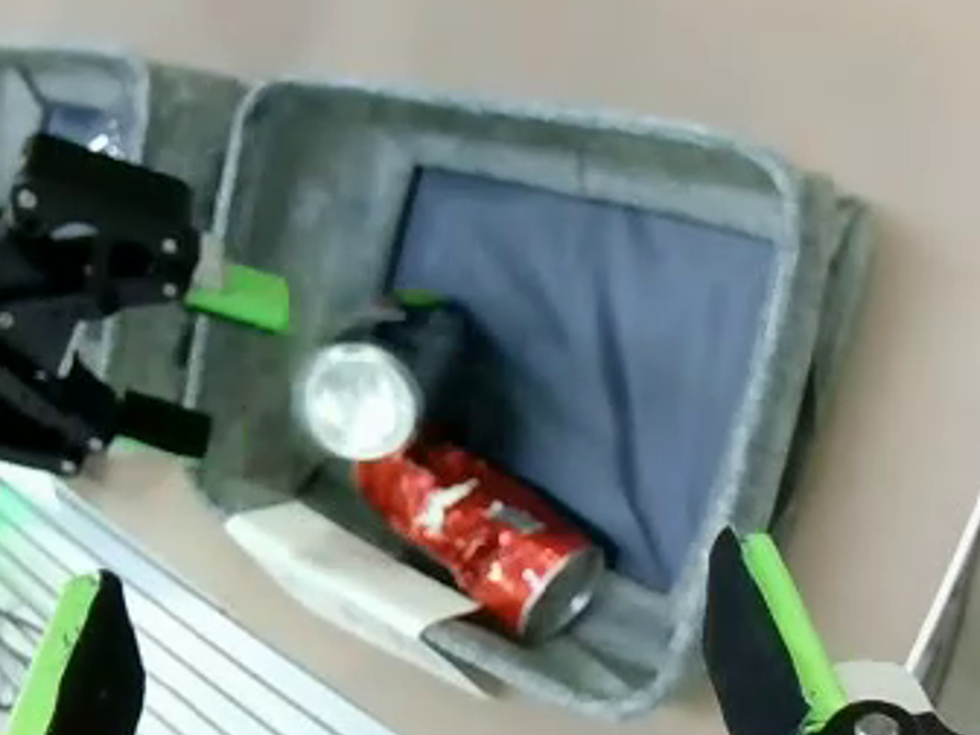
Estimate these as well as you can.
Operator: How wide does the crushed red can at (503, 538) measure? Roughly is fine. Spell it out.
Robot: Five centimetres
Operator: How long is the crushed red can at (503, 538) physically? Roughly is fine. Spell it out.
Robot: Eleven centimetres
